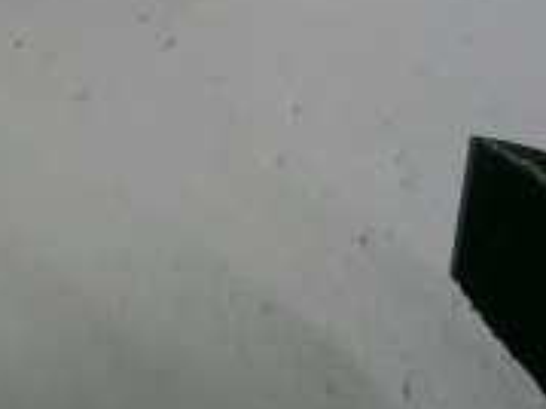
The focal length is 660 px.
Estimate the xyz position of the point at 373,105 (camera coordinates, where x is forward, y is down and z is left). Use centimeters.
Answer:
(17.7, -2.6, -2.5)

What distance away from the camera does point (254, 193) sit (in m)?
0.154

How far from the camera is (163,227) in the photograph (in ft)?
0.478

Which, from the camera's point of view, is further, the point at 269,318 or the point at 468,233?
the point at 269,318

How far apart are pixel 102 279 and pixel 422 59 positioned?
0.109m

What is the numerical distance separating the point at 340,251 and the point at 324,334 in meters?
0.020

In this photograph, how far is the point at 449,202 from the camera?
6.27 inches

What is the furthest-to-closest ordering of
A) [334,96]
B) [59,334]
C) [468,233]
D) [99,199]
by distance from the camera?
[334,96] → [99,199] → [59,334] → [468,233]

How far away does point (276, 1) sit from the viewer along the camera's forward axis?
8.02 inches

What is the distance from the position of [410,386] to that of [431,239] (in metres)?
0.035

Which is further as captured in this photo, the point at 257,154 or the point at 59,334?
the point at 257,154

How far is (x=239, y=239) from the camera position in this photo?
0.146 metres

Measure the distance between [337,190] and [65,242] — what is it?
0.063 m

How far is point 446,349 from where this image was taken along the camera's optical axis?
5.36 inches

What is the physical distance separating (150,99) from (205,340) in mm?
70

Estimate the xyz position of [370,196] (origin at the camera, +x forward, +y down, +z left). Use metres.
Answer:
(0.158, -0.002, -0.021)

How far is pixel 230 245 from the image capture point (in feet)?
0.475

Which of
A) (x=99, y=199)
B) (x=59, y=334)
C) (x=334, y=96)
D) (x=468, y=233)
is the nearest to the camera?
(x=468, y=233)

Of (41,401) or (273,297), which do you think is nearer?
(41,401)

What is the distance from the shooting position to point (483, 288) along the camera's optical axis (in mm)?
101

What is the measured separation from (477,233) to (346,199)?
57mm

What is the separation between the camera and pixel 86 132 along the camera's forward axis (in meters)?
0.161

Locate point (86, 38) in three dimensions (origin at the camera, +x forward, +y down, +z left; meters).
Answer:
(0.184, -0.048, 0.054)
